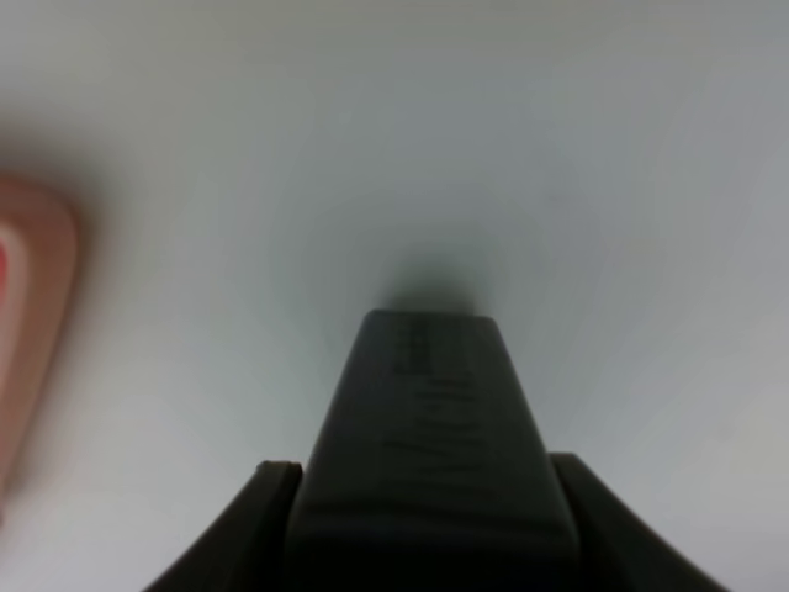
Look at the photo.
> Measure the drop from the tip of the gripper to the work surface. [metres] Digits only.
0.066
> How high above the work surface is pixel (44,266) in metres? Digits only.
0.021
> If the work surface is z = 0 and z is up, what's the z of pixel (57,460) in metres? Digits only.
0.000
